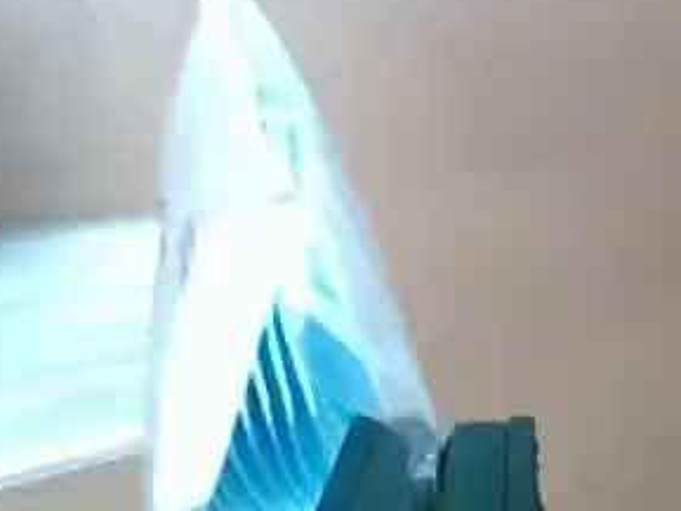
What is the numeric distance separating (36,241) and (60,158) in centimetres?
4.9

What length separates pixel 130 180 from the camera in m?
0.565

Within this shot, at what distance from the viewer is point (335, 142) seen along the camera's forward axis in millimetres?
625

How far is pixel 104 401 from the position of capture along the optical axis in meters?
0.601

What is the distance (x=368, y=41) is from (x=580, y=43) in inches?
7.86

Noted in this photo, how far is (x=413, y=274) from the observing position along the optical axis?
69.3 centimetres

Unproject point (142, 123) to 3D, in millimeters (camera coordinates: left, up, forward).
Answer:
(114, 79, 558)

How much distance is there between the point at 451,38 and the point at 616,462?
480 mm

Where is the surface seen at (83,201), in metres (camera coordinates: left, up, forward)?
(0.145, 0.032, 0.555)

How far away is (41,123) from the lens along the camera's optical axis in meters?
0.531

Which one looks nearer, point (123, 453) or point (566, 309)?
point (123, 453)

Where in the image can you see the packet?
(246, 290)

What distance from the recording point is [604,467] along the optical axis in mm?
886

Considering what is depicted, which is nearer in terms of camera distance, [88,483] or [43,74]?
[43,74]

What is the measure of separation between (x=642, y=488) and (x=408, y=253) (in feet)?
1.428

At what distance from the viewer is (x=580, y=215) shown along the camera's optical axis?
0.766m

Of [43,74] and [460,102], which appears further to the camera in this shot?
[460,102]

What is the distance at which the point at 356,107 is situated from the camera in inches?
24.60
